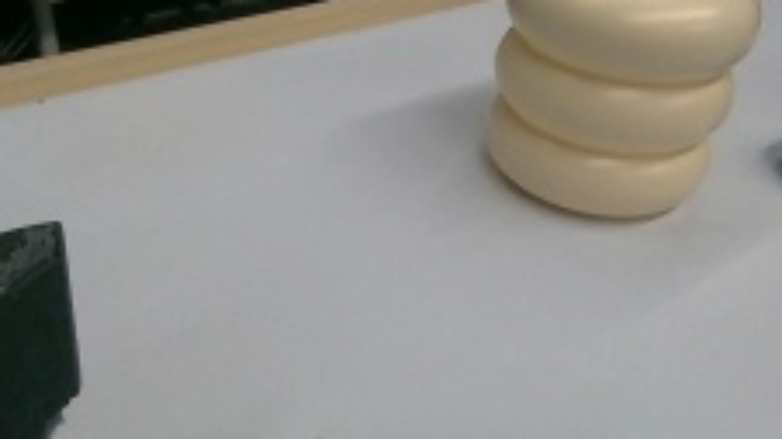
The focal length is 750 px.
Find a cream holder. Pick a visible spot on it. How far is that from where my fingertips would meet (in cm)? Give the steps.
Where the fingertips would meet: at (437, 250), depth ≈ 11.4 cm
Cream holder: at (634, 15), depth ≈ 27.7 cm
Forward = object depth − fingertip depth = 27.7 − 11.4 = 16.3 cm
Right of the fingertips ≈ 8.7 cm
Down from the fingertips ≈ -7.6 cm
Straight-line distance = √(forward² + right² + down²) = √(16.3² + 8.7² + (-7.6)²) = 20.0 cm
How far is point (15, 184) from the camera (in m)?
0.323
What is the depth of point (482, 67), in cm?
45.1
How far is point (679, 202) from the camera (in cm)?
33.0
